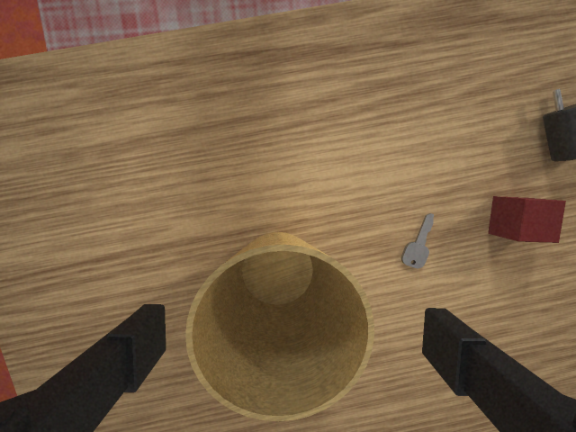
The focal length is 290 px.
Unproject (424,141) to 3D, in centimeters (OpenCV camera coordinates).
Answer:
(10.9, -5.9, 22.9)

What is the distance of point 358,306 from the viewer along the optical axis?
146mm

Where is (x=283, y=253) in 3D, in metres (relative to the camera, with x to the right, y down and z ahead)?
(-0.004, 0.030, 0.231)

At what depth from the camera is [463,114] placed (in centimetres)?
22.8

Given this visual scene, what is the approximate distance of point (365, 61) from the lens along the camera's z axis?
8.62 inches

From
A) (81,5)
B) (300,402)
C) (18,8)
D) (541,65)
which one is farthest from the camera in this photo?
(18,8)

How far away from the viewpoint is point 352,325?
15.7 cm

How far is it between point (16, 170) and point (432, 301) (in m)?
0.35

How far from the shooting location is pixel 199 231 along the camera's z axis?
0.752 feet

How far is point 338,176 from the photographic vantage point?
0.753 feet

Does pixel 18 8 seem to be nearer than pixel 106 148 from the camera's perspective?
No

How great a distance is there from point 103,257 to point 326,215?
181 millimetres

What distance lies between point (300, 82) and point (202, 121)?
0.260 feet

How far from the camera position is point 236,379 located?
0.15 metres

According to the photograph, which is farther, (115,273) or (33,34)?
(33,34)

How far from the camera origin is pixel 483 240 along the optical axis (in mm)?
243

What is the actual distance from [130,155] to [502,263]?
318 millimetres

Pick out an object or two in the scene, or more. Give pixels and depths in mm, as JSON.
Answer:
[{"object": "cube", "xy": [526, 219], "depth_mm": 209}, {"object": "cup", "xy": [280, 330], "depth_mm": 205}, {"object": "key", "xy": [418, 246], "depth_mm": 237}, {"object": "plug", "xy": [561, 130], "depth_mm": 216}]
